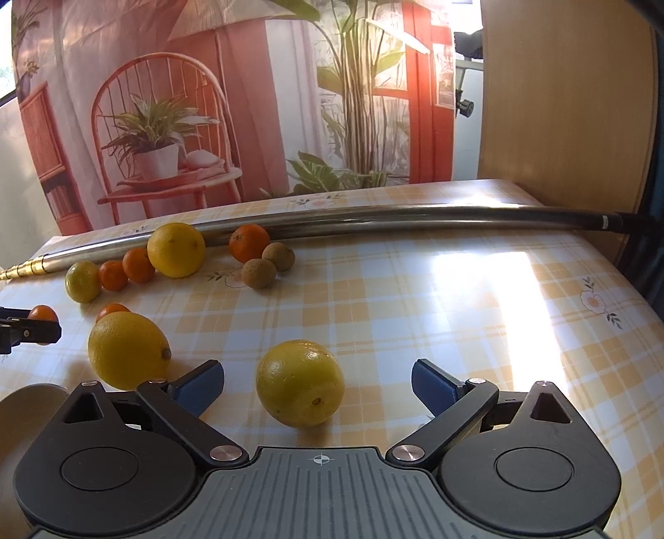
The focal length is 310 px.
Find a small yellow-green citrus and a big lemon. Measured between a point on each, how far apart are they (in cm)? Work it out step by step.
Small yellow-green citrus: at (300, 382), depth: about 14.1 cm
Big lemon: at (127, 349), depth: about 16.3 cm
Offset across the image: about 11.0 cm
Depth offset = 16.3 - 14.1 = 2.2 cm
Total distance = sqrt(offset across the image^2 + depth offset^2) = sqrt(11.0^2 + 2.2^2) = 11.2 cm
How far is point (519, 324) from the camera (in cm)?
19.7
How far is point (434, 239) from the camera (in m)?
0.295
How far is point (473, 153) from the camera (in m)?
0.630
